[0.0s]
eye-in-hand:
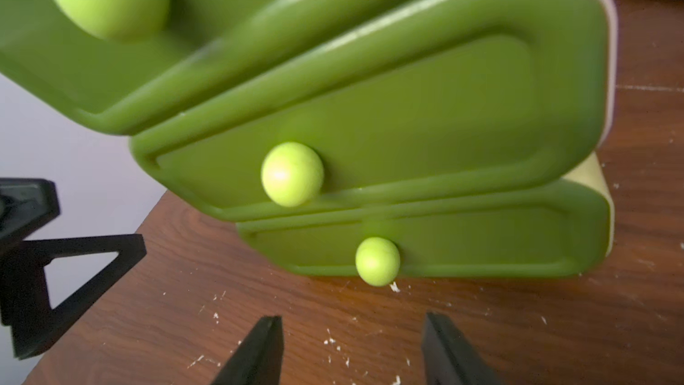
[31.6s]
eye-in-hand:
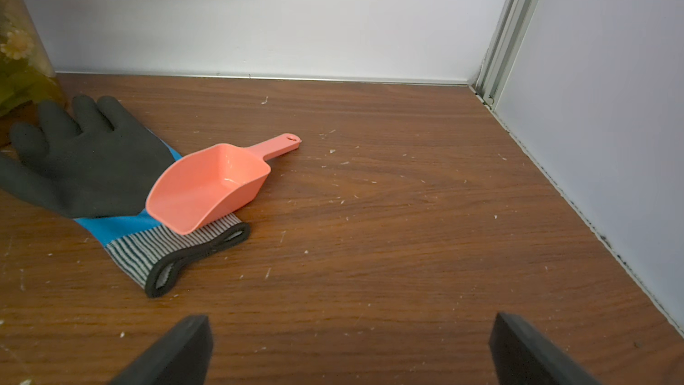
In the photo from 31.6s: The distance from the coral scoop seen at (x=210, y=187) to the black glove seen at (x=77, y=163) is 12.4 cm.
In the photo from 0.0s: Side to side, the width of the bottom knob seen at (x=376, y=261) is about 2.3 cm.
